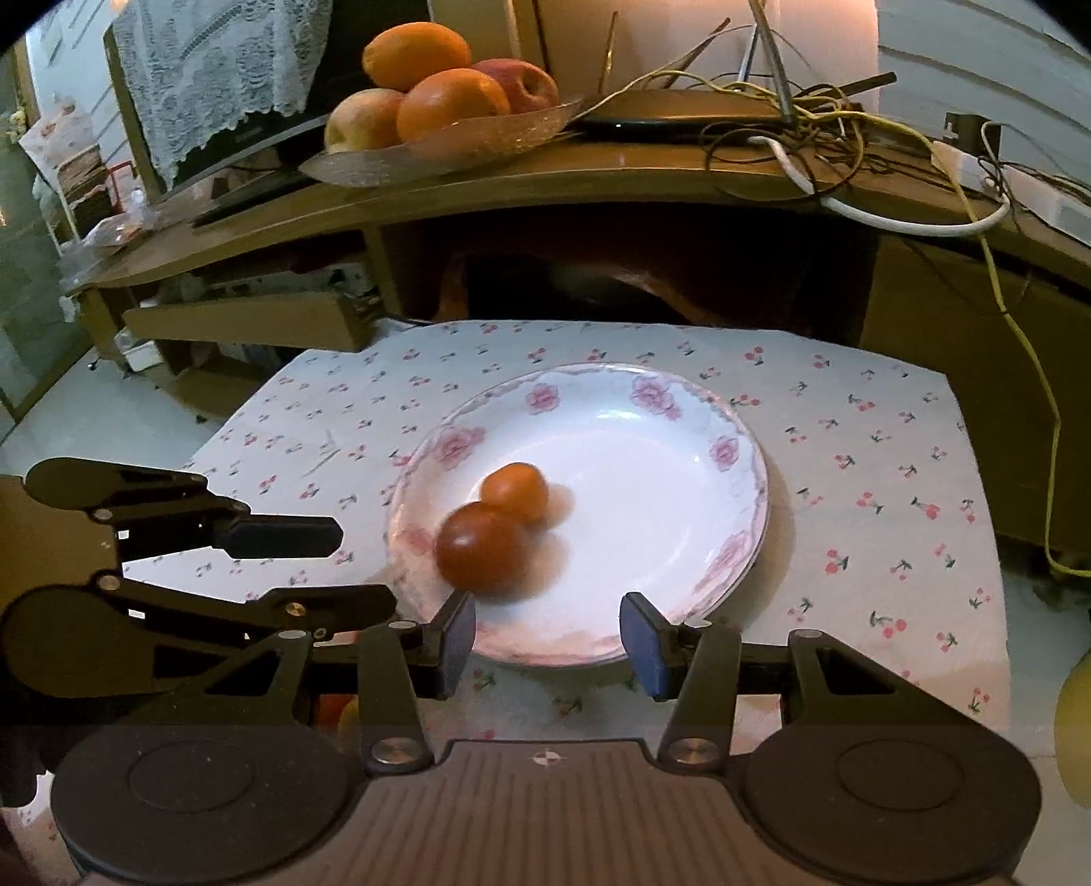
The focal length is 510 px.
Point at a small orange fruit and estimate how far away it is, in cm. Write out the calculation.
Pixel: (515, 493)
Edge pixels: (490, 474), (547, 506)
Size in the image = √((547 - 490)² + (506 - 474)²) = 65 px
True size ≈ 3.2 cm
Distance = focal length · true size / size in the image = 510 · 3.2 / 65 = 25.1 cm
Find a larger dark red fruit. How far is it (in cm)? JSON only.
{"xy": [483, 556], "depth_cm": 20.7}
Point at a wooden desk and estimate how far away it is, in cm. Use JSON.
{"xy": [614, 178], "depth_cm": 28.2}
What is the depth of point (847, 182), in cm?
23.3
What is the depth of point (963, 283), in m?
0.230
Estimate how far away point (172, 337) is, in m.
0.603
